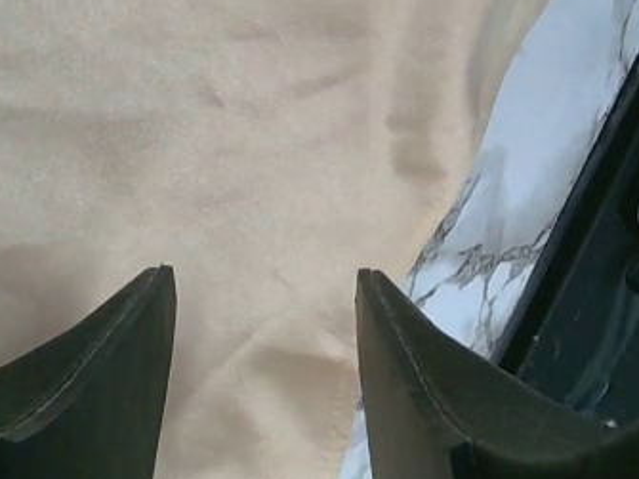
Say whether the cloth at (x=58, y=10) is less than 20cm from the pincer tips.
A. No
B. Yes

B.

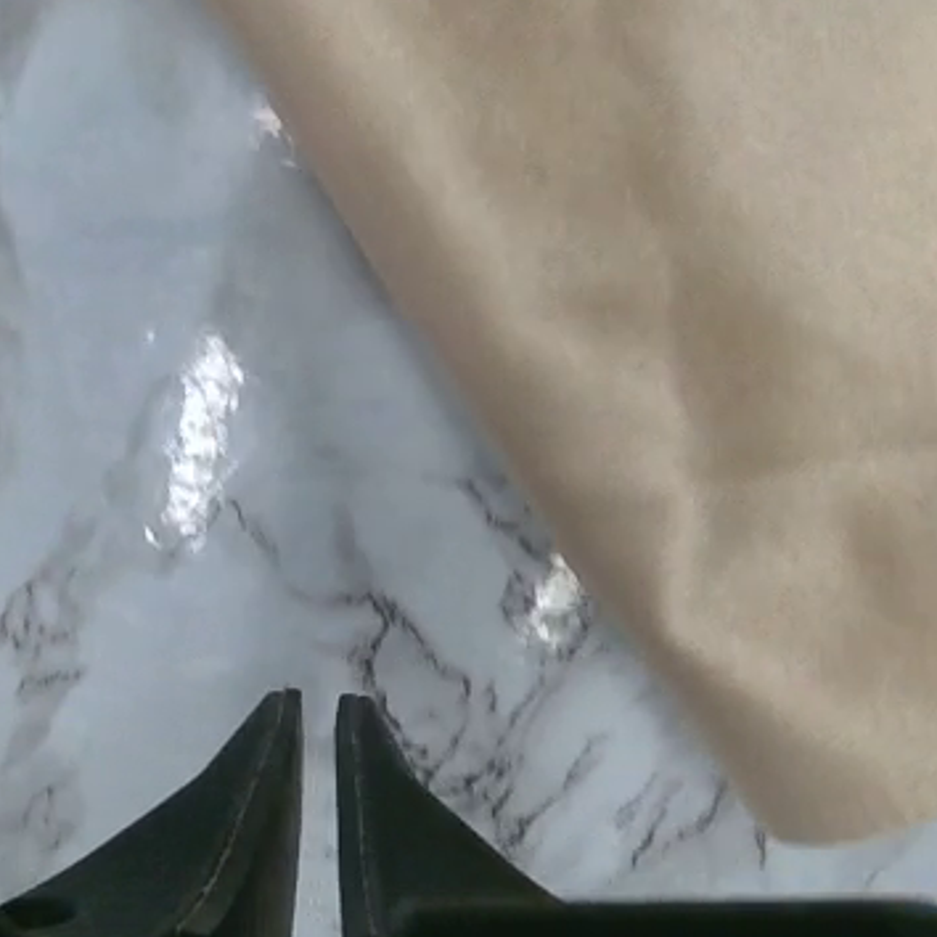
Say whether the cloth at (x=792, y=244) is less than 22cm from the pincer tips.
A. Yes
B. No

A.

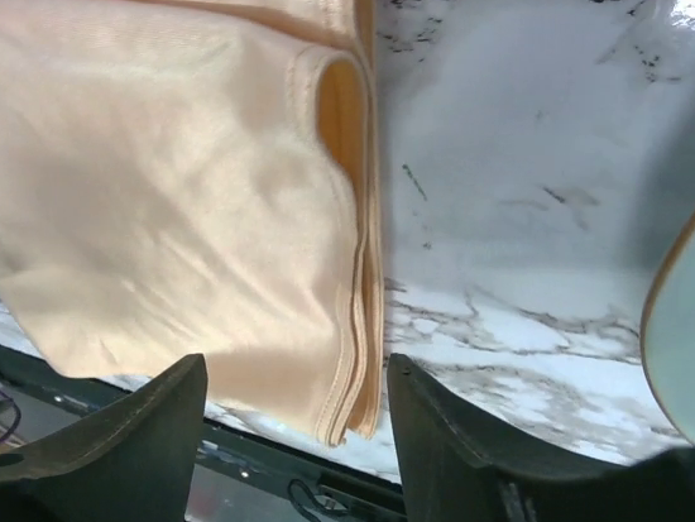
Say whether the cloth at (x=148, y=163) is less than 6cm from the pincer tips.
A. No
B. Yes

A.

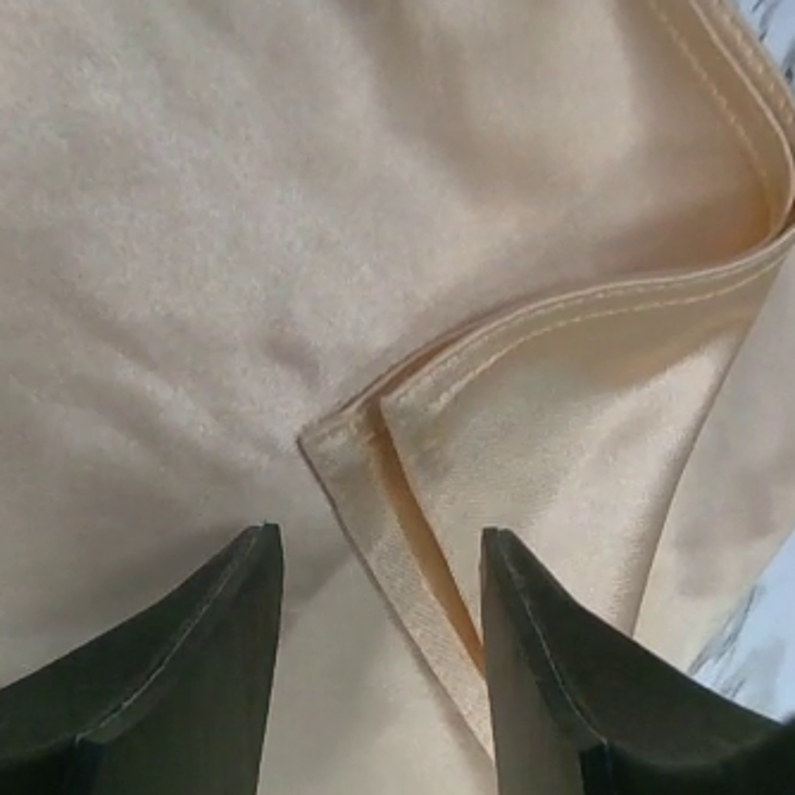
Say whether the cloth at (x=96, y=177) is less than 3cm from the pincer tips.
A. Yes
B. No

B.

